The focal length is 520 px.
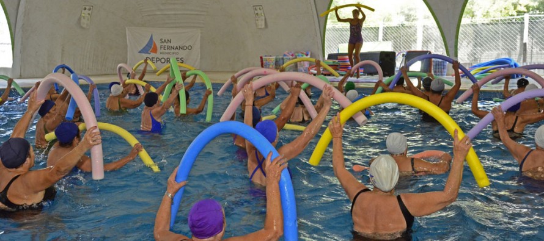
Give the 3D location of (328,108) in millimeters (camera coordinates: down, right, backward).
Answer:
(-115, 560, -5195)

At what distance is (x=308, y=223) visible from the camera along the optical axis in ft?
18.3

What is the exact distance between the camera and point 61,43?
69.6 feet

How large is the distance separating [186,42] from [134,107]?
38.9 feet

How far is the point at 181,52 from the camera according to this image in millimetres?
22812

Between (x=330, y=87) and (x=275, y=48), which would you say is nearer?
(x=330, y=87)

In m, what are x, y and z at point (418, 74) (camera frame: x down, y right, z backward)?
(-1.07, 3.39, -12.14)

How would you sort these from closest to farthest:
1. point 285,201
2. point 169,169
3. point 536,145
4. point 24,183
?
point 285,201 < point 24,183 < point 536,145 < point 169,169

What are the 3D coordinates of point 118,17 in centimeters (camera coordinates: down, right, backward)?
(-439, -654, -2233)

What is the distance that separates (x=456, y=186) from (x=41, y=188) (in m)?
3.81

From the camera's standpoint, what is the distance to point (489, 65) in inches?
745

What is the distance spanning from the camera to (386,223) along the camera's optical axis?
166 inches

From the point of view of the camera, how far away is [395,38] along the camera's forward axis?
27516mm

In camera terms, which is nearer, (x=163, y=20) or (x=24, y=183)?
(x=24, y=183)

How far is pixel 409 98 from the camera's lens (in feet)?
18.5

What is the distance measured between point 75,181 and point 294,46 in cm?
1662

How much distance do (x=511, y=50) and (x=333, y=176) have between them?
64.5ft

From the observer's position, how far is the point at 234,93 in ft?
27.5

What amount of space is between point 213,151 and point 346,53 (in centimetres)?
1373

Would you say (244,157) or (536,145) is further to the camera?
(244,157)

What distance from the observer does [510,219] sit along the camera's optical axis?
5.52 meters

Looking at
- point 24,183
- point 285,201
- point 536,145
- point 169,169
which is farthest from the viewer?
point 169,169

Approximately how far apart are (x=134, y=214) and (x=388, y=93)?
313 centimetres
